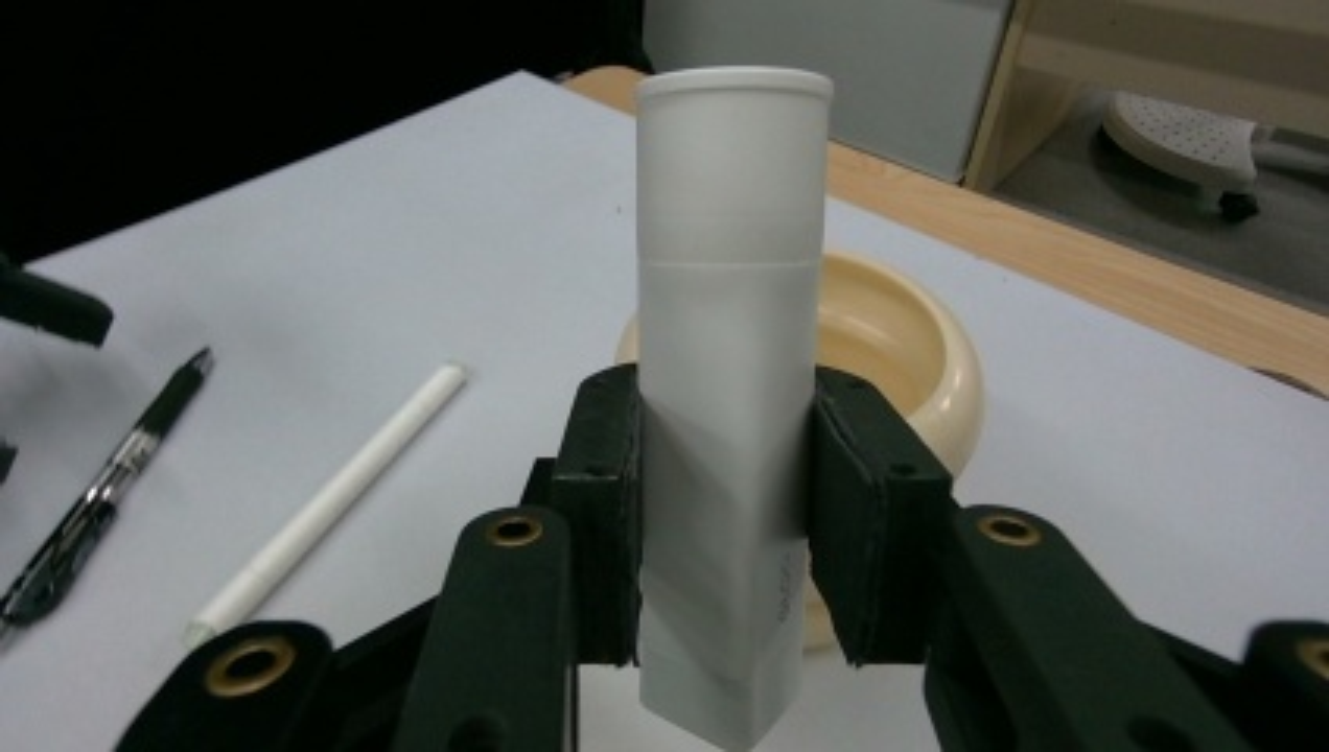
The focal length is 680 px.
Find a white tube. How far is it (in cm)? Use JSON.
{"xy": [731, 120], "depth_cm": 7.8}
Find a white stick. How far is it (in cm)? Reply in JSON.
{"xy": [293, 540], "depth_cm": 25.1}
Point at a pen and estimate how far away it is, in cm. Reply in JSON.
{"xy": [36, 596], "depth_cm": 24.1}
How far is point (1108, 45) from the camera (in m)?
1.156
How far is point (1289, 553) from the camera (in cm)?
24.2
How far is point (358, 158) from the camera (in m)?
0.480
